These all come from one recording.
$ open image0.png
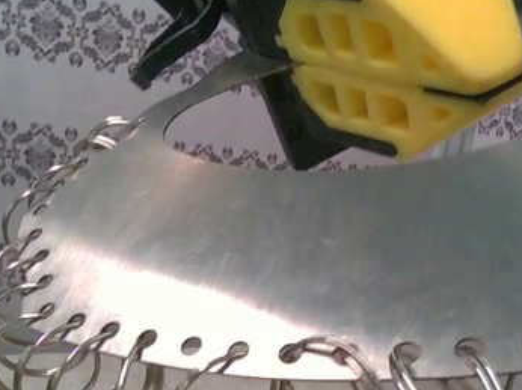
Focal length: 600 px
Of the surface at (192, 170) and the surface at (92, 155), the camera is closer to the surface at (192, 170).
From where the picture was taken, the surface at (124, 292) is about 116 millimetres away.
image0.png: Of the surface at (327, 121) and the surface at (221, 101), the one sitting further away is the surface at (221, 101).
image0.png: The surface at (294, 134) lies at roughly 207 millimetres from the camera.
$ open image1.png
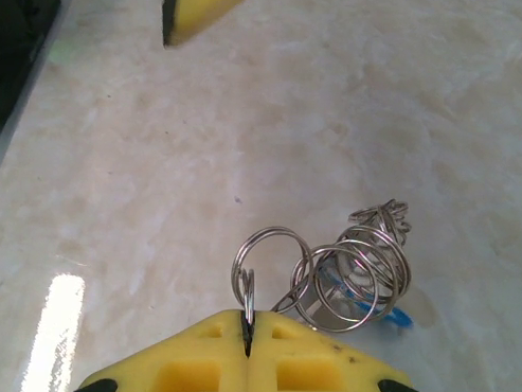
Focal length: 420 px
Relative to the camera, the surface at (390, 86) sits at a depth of 384 millimetres.
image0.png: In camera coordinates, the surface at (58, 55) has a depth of 657 millimetres.
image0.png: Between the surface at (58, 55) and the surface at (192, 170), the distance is 570 millimetres.
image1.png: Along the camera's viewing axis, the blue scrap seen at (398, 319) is 242 millimetres out.
